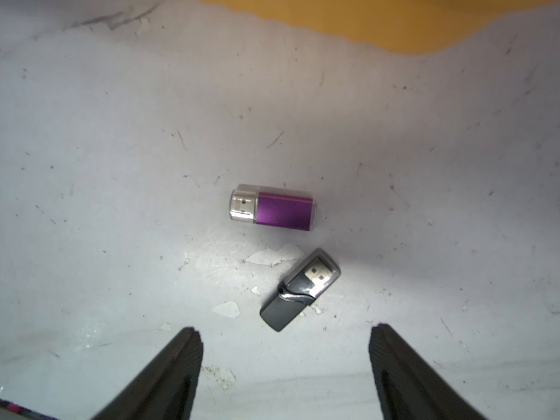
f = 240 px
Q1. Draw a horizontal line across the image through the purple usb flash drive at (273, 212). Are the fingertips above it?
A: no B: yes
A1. A

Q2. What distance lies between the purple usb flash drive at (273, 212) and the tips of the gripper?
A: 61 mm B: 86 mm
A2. A

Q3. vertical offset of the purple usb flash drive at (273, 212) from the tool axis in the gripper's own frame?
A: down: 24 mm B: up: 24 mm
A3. B

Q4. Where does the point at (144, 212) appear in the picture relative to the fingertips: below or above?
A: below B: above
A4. B

